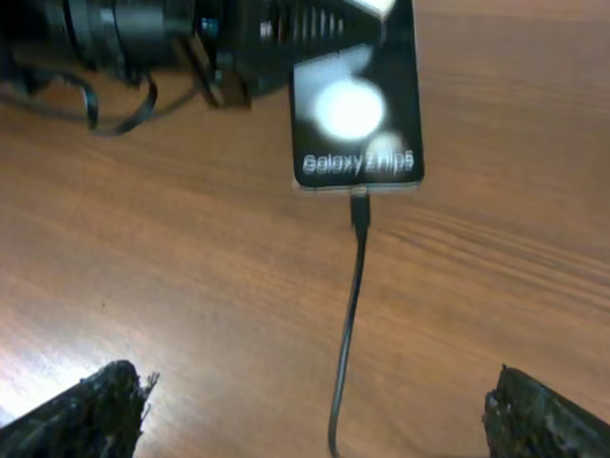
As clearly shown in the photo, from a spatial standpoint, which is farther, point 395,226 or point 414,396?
point 395,226

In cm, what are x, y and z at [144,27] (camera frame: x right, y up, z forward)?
(-8.0, 10.0, 21.9)

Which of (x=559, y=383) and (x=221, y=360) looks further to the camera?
(x=221, y=360)

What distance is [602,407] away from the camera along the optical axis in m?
0.304

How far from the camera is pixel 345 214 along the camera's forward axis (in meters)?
0.428

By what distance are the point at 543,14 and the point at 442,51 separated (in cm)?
10.6

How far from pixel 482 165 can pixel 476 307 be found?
0.439 feet

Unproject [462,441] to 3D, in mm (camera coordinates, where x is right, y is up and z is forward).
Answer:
(120, -161, 327)

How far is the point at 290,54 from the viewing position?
0.230m

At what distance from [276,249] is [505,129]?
24.8cm

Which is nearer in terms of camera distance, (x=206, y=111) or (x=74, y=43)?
(x=74, y=43)

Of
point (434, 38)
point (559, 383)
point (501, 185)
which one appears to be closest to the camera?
point (559, 383)

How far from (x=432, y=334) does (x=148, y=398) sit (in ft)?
0.902

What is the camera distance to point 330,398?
0.369 m

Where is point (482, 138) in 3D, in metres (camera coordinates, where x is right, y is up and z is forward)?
(0.170, 0.087, 0.410)

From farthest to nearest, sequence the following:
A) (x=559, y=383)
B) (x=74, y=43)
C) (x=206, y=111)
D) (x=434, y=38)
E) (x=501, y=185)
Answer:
(x=206, y=111), (x=434, y=38), (x=501, y=185), (x=559, y=383), (x=74, y=43)

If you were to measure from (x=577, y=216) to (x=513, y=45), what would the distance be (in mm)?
195

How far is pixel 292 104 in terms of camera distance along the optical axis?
0.808 ft

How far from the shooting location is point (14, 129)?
2.190 ft

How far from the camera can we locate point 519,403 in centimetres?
8.2

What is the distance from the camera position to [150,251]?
1.614ft

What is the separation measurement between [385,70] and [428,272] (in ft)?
0.641

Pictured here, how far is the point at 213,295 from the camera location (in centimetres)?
44.4
